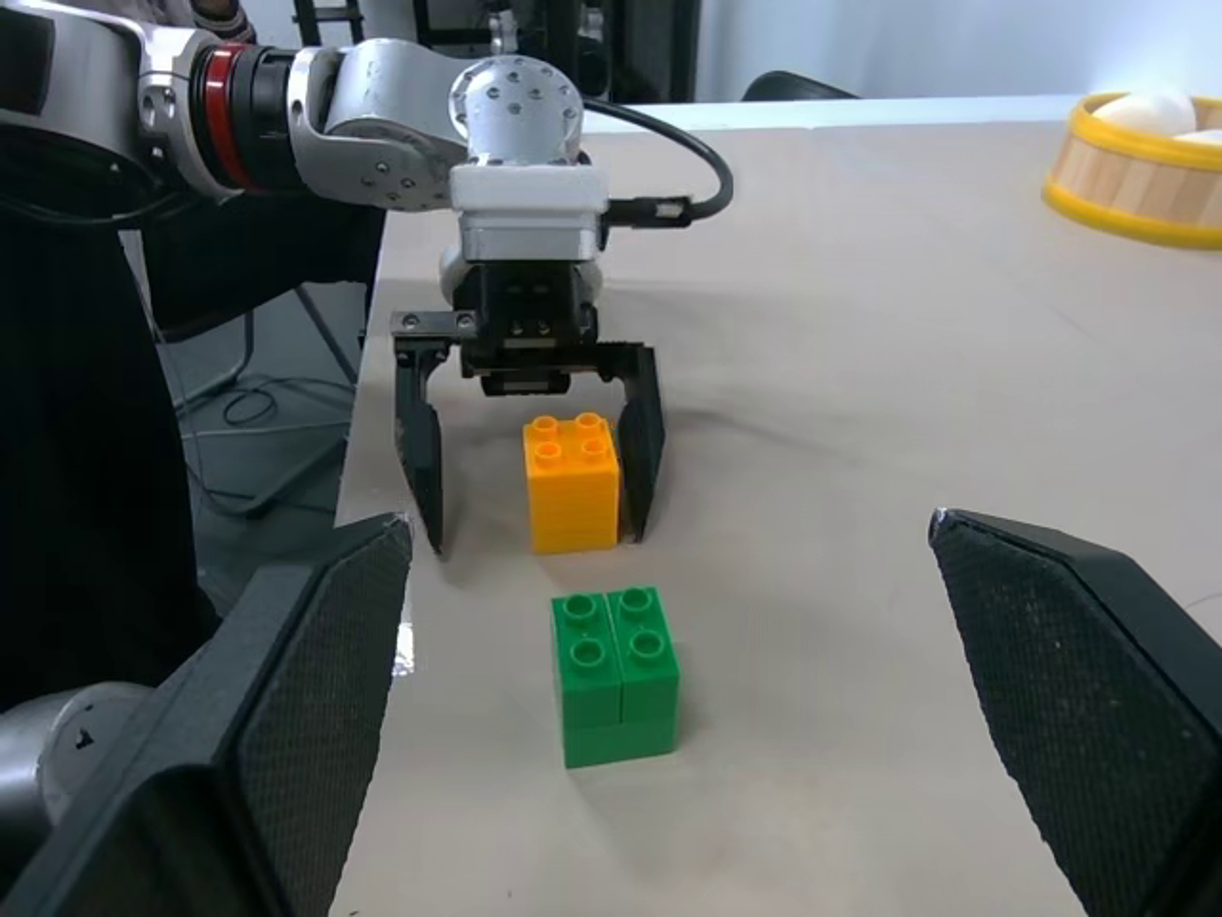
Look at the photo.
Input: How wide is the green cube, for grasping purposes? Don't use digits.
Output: three centimetres
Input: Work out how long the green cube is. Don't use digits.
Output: five centimetres
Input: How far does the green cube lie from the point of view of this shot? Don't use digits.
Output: nineteen centimetres
